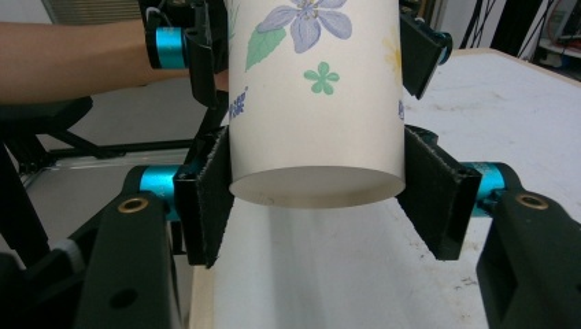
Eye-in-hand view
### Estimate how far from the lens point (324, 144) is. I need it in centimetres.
7.9 centimetres.

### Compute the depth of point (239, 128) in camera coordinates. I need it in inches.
3.5 inches.

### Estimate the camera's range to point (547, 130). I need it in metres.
0.327 metres.

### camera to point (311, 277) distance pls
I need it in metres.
0.199 metres.

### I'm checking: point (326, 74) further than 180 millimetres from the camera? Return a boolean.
False

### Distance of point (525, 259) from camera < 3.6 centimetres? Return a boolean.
False

